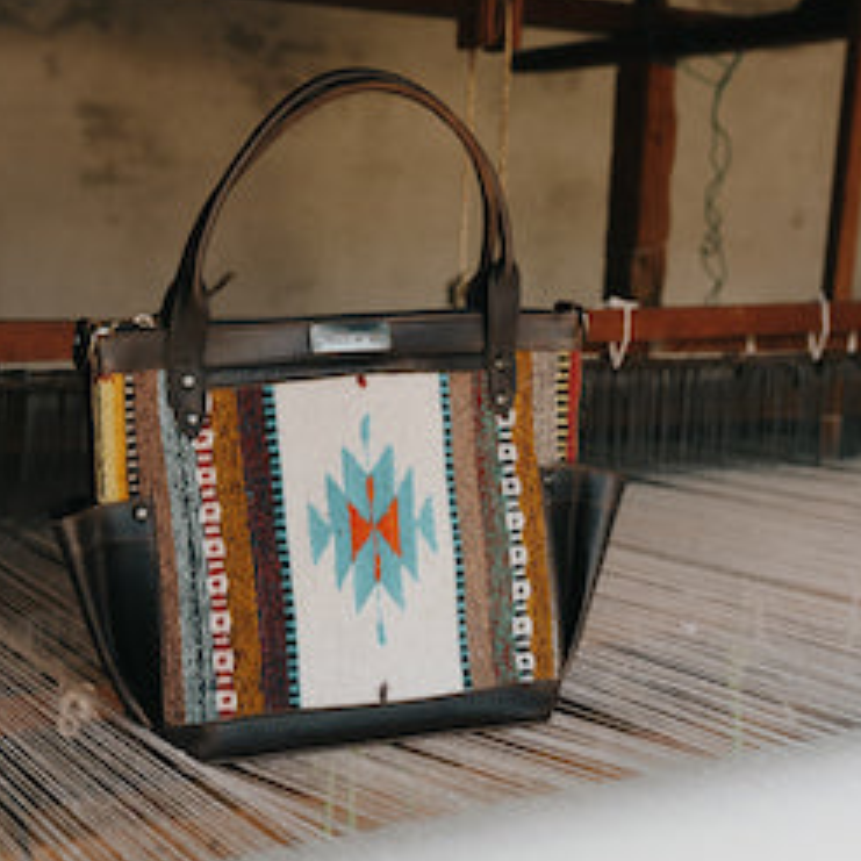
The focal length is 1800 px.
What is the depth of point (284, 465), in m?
1.114
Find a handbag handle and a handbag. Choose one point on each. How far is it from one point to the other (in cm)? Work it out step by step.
Handbag handle: pixel (479, 294), depth ≈ 118.0 cm
Handbag: pixel (339, 500), depth ≈ 112.0 cm
Gap in the image plane ≈ 16.4 cm
Depth gap = 118.0 − 112.0 = 6.0 cm
Total distance = √(gap in the image plane² + depth gap²) = √(16.4² + 6.0²) = 17.5 cm
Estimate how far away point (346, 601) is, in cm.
111.2
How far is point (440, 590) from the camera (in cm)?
113.3
